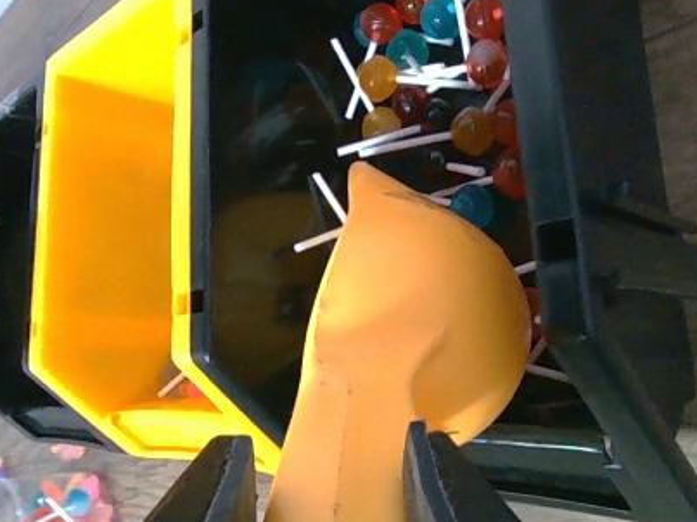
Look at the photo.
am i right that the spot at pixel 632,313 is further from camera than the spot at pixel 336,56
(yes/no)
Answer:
no
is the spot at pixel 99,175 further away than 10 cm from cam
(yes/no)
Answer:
yes
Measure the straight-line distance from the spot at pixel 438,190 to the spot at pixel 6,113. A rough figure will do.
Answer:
24 cm
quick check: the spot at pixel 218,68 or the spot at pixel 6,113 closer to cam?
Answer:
the spot at pixel 218,68
